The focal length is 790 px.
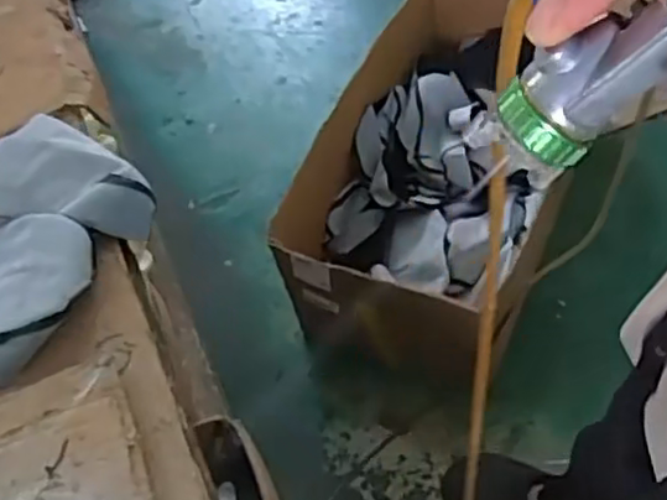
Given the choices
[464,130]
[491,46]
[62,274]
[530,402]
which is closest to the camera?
[62,274]

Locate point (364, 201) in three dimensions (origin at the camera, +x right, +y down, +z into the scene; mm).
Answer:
(66, -103, 1672)

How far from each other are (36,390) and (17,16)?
771 mm

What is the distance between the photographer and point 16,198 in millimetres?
1038

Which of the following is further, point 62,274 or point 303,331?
point 303,331

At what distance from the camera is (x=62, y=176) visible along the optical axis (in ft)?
3.310

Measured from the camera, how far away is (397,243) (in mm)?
1545

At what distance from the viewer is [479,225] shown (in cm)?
155.4

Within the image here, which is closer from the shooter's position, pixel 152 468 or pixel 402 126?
pixel 152 468

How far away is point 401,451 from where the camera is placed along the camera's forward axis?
1493 mm

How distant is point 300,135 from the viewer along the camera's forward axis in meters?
2.011

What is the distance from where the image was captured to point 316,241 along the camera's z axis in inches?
64.65

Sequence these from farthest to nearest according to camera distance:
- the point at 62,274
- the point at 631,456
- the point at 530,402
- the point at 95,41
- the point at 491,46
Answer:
the point at 95,41, the point at 491,46, the point at 530,402, the point at 62,274, the point at 631,456

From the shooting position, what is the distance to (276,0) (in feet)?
7.925

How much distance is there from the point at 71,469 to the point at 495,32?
1.484 meters

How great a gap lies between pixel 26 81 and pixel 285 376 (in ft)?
2.413

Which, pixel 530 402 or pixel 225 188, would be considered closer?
pixel 530 402

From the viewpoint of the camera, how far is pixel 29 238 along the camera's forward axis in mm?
877

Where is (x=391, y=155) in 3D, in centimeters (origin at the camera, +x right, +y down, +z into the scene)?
(12.3, -20.0, 166.8)

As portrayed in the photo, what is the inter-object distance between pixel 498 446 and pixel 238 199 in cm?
86.2

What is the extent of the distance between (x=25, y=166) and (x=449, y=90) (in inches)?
38.59

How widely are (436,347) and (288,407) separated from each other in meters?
0.341

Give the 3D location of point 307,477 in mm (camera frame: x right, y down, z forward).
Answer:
(-48, 422, 1472)
